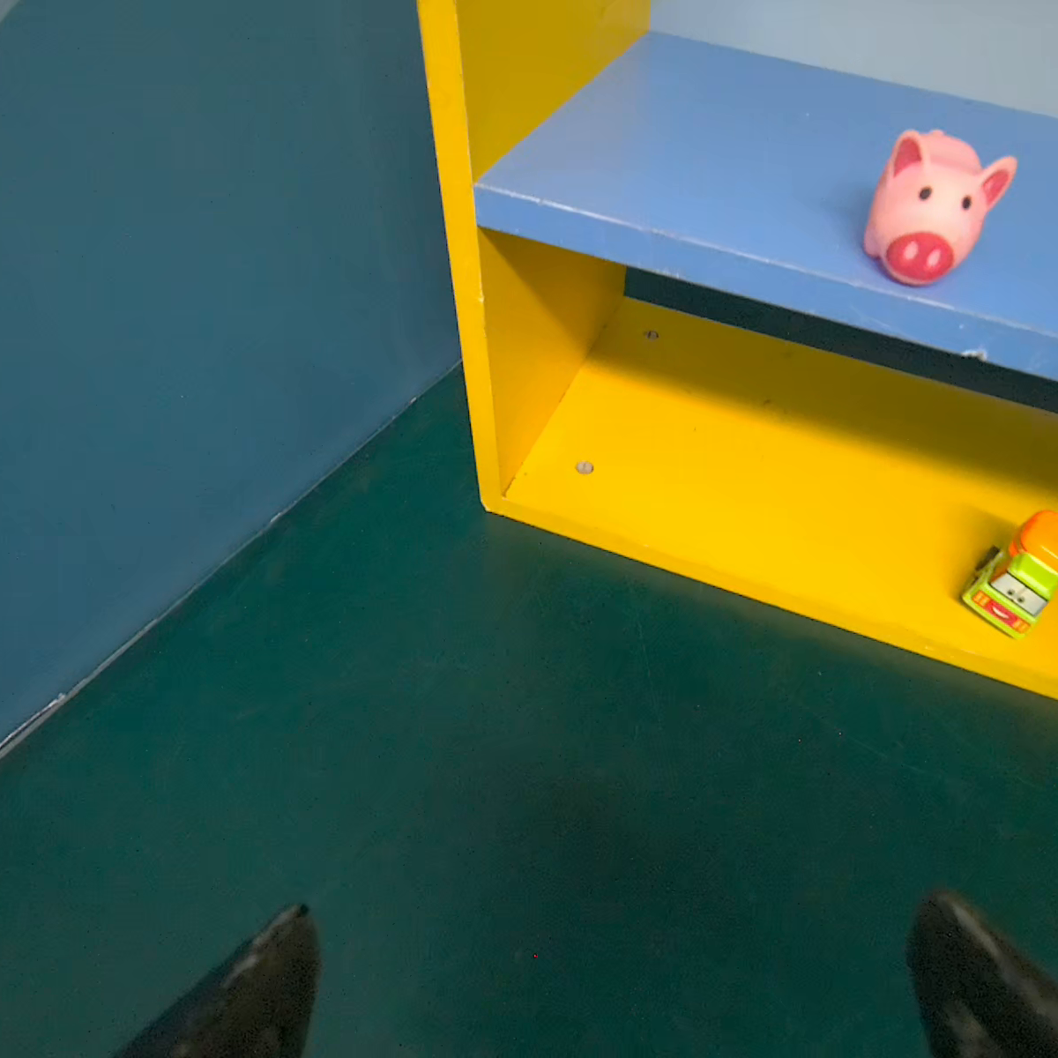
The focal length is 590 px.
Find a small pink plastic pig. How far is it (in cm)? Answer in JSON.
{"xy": [936, 192], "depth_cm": 16.1}
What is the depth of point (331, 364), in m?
0.294
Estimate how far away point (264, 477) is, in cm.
28.5
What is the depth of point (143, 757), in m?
0.221
